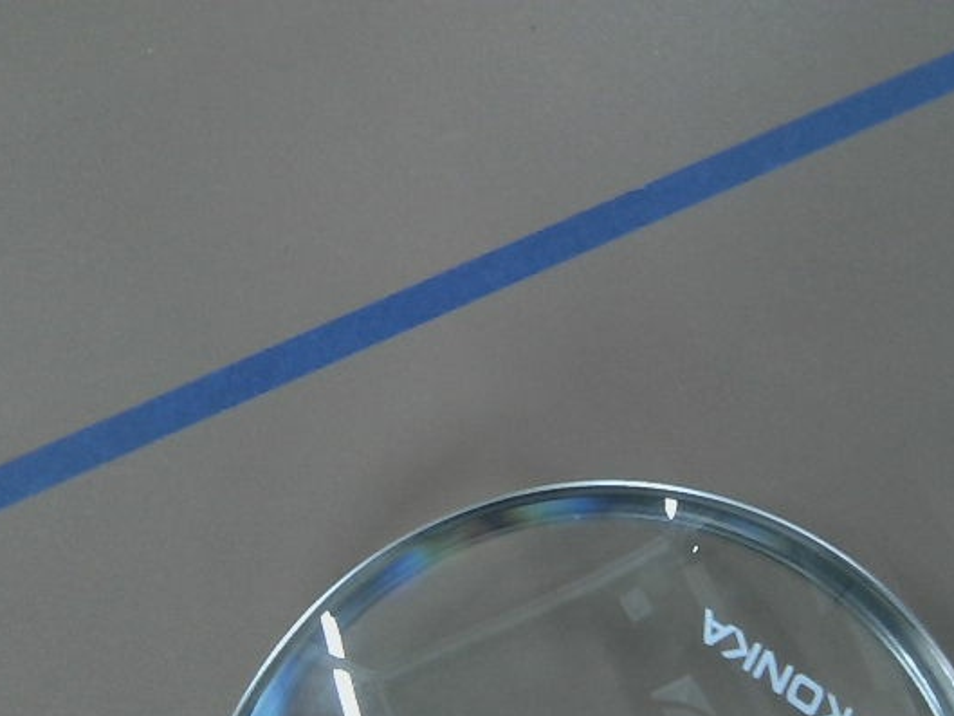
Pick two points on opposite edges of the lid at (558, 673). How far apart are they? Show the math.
Actual span ≈ 16.4 cm
Edges: (260, 673), (953, 673)
Span in pixels = 953 - 260 = 693 px
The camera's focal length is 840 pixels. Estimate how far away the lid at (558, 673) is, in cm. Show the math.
Depth = focal length · actual span / span in pixels = 840 · 16.4 / 693 = 19.9 cm
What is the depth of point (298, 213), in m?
0.216
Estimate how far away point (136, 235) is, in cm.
21.4
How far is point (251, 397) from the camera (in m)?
0.212
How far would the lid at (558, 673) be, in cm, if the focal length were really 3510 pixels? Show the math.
Depth = focal length · actual span / span in pixels = 3510 · 16.4 / 693 = 83.1 cm
